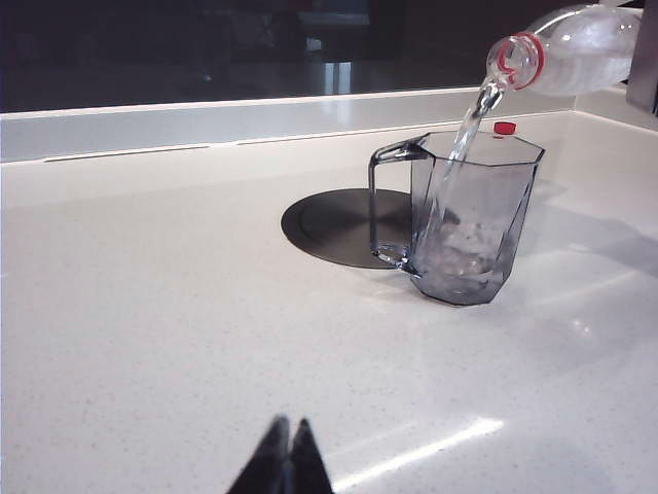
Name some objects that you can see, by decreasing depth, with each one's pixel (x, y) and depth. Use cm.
- red bottle cap: [502, 128]; 75.4 cm
- black round disc: [333, 226]; 42.3 cm
- clear glass mug: [469, 214]; 29.2 cm

